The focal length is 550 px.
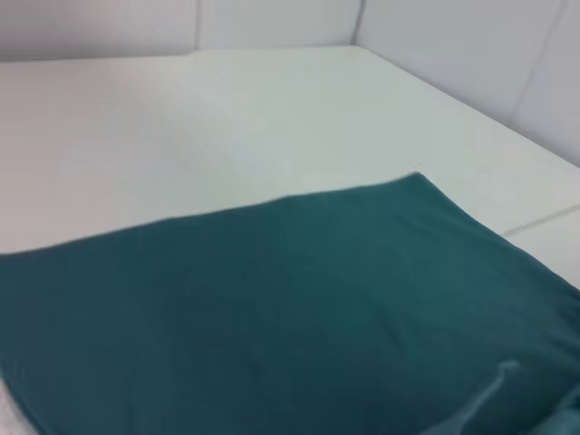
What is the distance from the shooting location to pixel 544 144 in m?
0.900

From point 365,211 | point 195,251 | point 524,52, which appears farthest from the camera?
point 524,52

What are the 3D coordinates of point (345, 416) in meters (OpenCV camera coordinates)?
(0.043, 0.138, 0.390)

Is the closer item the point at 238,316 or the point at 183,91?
the point at 238,316

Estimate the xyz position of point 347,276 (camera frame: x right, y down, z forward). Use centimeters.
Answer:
(6.0, 5.3, 51.8)

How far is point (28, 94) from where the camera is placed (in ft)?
2.291

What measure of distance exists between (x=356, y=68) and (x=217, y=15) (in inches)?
10.87

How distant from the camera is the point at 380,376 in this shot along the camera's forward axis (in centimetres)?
42.6

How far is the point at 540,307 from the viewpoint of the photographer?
53.4 centimetres

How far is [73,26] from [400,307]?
0.612 metres

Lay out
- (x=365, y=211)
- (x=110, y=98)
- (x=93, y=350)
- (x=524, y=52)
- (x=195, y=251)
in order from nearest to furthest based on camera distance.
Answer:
(x=93, y=350) < (x=195, y=251) < (x=365, y=211) < (x=110, y=98) < (x=524, y=52)

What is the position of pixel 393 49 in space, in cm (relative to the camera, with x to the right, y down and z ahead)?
(21.4, -33.4, 108.2)

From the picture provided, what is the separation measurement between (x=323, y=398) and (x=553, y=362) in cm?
21.4

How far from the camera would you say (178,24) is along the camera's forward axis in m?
0.882

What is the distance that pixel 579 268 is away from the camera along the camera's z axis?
2.002ft

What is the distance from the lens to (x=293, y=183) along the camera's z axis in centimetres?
64.2

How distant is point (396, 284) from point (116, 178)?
30.6cm

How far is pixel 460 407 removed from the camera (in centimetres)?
41.6

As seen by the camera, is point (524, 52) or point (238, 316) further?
point (524, 52)

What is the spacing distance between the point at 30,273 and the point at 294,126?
1.407 ft

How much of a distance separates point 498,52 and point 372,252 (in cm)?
55.2

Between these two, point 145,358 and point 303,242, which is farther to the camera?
point 303,242

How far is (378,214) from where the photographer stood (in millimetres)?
620
